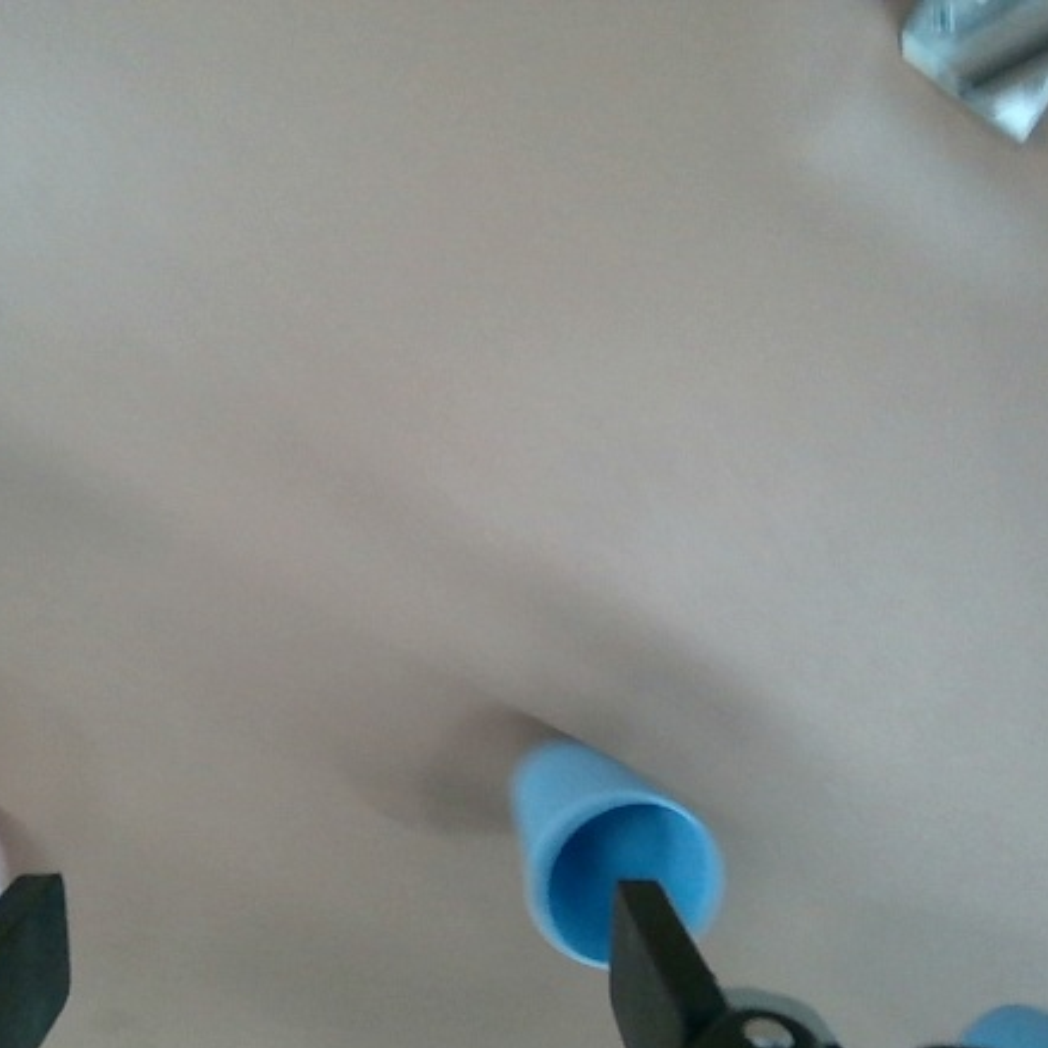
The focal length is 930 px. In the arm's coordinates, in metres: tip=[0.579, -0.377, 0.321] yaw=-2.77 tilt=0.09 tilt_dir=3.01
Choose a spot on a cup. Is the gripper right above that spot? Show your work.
Cup: at (609, 836)
Where the gripper would land: (326, 627)
Error right in the image ≈ 0.134 m
Error up in the image ≈ -0.099 m
Image right, in the arm's axes = (cos(yaw), sin(yaw)) = (cos(-2.77), sin(-2.77)) = (-0.932, -0.363)
Image up, in the arm's axes = (-sin(yaw), cos(yaw)) = (0.363, -0.932)
Move = error right × image right + error up × image up = 0.134 × (-0.932, -0.363) + (-0.099) × (0.363, -0.932) = (-0.161, 0.044) m
New position = tip + move = (0.579, -0.377) + (-0.161, 0.044) = (0.418, -0.333) m
Distance to move = √((-0.161)² + 0.044²) = 0.167 m
Lined up (within 0.02 m)? 0.167 ≥ 0.02, so no
